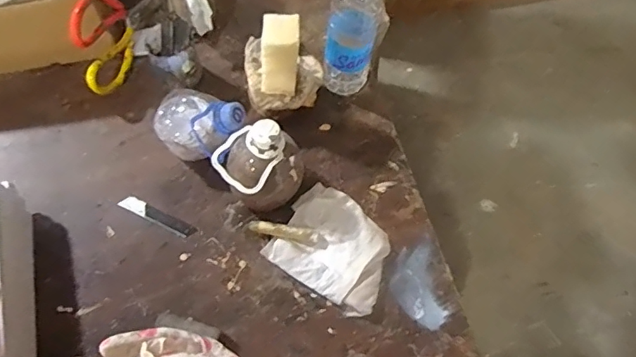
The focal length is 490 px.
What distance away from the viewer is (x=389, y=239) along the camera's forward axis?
0.618 m

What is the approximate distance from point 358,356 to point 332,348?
0.030 meters

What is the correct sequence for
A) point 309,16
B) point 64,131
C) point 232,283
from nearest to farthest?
1. point 232,283
2. point 64,131
3. point 309,16

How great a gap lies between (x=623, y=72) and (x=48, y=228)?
174.9 centimetres

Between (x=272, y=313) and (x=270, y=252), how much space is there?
7.0 cm

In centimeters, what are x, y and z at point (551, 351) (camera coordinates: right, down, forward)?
(62.5, 46.4, 132.5)

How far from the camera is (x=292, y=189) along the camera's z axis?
59.6 cm

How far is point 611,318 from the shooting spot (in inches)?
53.52

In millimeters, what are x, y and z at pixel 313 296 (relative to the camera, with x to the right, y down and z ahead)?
(-6, 138, 580)

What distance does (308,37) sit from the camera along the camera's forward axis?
0.742m

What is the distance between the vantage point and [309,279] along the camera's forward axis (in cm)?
57.2

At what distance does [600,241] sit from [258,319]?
1266mm

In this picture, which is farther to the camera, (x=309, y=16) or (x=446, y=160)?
(x=446, y=160)

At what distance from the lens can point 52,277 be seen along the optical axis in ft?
1.846

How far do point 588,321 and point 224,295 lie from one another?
3.859 feet

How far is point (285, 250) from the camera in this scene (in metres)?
0.586

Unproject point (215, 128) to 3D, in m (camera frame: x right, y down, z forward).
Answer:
(-0.121, -0.060, 0.585)

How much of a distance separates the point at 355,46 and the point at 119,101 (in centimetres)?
32.9

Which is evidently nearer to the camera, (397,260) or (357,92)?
(397,260)

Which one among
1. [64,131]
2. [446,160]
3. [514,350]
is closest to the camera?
[64,131]

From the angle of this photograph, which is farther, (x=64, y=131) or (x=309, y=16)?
(x=309, y=16)

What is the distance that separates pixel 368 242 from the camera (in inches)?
23.46

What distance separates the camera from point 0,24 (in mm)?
582
